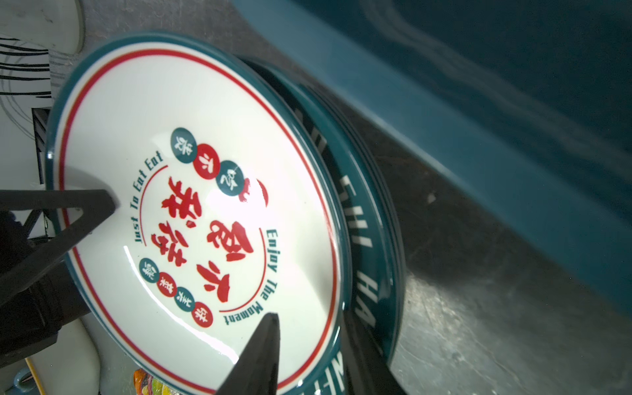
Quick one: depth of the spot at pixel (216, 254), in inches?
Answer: In camera coordinates, the spot at pixel (216, 254) has a depth of 5.4 inches.
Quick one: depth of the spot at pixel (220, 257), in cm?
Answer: Relative to the camera, the spot at pixel (220, 257) sits at a depth of 13.7 centimeters.
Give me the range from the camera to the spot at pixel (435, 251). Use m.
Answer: From the lens, the spot at pixel (435, 251) is about 0.104 meters away.
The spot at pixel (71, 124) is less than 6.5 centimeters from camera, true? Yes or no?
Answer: No
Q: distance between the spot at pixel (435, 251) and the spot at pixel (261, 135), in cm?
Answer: A straight line from the spot at pixel (435, 251) to the spot at pixel (261, 135) would be 9.5 centimeters long.
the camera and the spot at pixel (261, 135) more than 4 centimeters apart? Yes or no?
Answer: Yes
